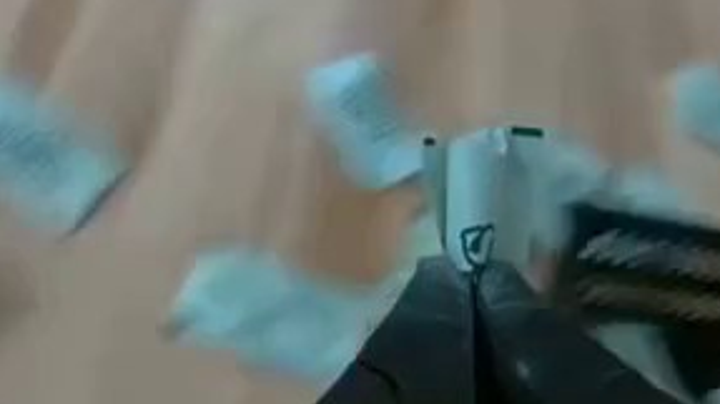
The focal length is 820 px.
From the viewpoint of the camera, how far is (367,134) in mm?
334

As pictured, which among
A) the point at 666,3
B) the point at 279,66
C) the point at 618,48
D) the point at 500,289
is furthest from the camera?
the point at 666,3

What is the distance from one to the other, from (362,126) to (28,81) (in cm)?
12.8

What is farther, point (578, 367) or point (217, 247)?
point (217, 247)

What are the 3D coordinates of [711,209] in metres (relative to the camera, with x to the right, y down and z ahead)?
(0.161, 0.003, 0.363)

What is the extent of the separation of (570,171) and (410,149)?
7.1cm

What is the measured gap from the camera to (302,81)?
1.118 feet

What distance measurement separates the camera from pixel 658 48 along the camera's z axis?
0.417 metres

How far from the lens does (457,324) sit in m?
0.086

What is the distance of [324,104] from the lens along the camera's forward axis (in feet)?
1.105

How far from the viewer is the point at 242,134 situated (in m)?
0.318

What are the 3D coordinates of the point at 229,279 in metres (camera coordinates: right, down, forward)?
(-0.044, 0.026, 0.284)

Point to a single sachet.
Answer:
(475,232)

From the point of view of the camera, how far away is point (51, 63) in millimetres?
312

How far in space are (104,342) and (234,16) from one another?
0.506ft

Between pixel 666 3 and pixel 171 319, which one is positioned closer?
pixel 171 319

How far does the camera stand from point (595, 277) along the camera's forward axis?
299 mm

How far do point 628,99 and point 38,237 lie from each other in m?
0.270
